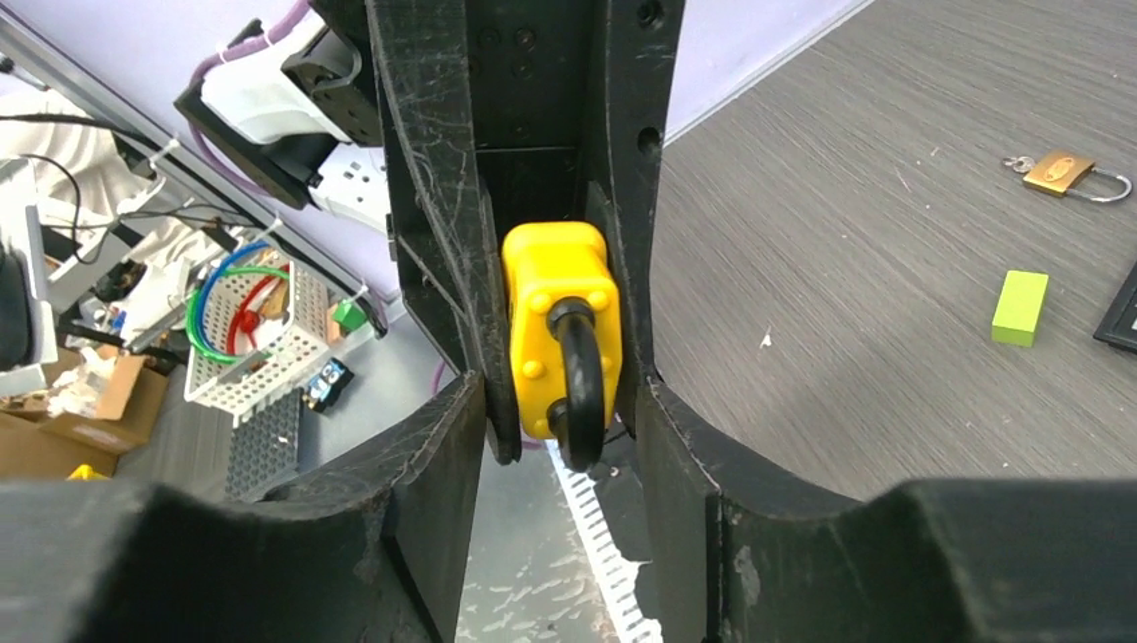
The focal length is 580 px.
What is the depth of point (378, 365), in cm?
77.9
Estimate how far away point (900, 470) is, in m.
0.421
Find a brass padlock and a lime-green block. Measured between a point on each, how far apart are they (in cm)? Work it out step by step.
Brass padlock: pixel (1059, 176), depth ~ 46.4 cm
Lime-green block: pixel (1023, 306), depth ~ 41.5 cm
Difference across the image ~ 12.7 cm
Depth difference = 46.4 - 41.5 = 4.9 cm
Straight-line distance = sqrt(difference across the image**2 + depth difference**2) = sqrt(12.7**2 + 4.9**2) = 13.6 cm
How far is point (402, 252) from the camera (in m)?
0.183
